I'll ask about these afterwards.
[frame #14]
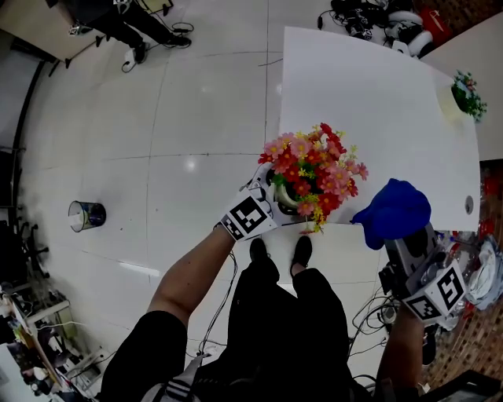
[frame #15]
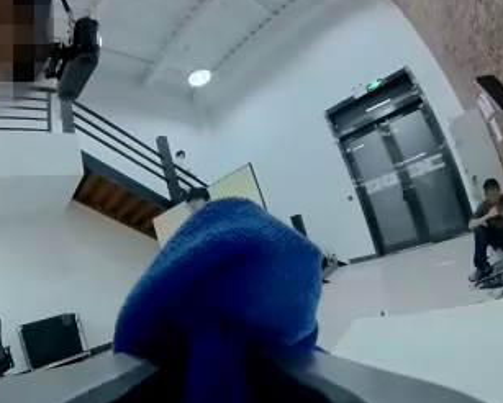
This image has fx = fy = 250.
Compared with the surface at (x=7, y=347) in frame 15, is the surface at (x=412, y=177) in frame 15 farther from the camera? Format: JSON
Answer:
{"value": true}
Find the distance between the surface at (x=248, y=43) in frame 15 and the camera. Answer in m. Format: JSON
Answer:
{"value_m": 6.04}
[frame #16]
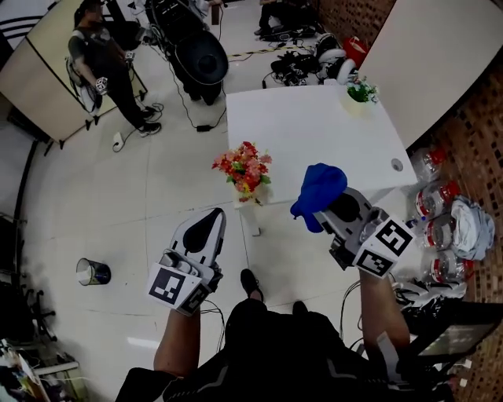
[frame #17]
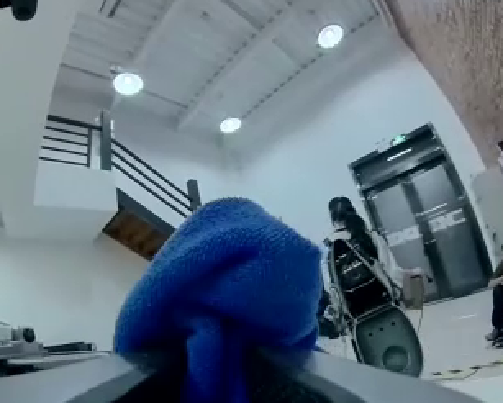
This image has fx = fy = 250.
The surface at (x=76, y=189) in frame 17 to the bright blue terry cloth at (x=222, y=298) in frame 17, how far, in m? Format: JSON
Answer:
{"value_m": 3.50}
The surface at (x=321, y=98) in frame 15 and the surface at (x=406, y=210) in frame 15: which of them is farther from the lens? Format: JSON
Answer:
{"value": "surface at (x=321, y=98) in frame 15"}
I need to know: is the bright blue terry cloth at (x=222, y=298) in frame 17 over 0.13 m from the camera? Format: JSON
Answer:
{"value": false}
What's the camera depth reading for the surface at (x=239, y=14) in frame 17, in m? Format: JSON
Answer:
{"value_m": 4.40}
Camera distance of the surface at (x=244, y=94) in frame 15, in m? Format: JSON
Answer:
{"value_m": 6.35}
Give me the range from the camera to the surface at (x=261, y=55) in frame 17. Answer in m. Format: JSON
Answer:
{"value_m": 5.45}
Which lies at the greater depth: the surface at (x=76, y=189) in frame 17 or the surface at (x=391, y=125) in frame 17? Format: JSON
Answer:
{"value": "surface at (x=391, y=125) in frame 17"}
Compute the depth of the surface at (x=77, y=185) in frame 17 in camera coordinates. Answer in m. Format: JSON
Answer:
{"value_m": 2.79}
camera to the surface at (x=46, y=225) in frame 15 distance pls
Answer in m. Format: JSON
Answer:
{"value_m": 3.24}
